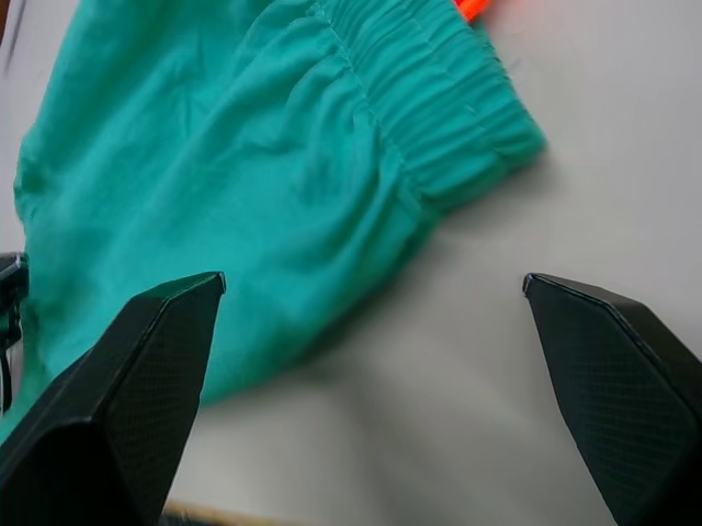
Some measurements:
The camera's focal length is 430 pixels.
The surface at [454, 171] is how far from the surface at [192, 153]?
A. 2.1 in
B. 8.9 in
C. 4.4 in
C
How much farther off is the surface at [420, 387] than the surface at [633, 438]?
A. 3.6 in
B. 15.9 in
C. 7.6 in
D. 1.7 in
D
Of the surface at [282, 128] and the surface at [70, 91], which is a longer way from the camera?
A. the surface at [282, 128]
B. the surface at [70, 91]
B
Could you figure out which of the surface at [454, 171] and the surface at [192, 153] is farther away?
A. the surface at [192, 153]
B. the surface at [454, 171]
A
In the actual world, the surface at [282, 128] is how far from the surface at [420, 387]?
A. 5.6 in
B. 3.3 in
B
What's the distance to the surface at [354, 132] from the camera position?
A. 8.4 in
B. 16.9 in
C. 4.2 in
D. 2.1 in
C
